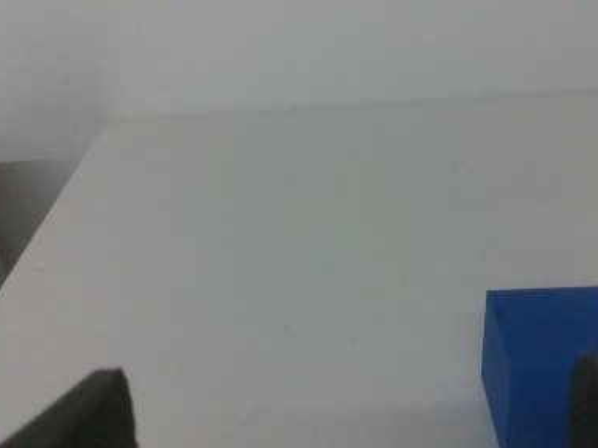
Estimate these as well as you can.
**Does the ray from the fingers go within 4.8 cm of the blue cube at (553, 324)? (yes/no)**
No.

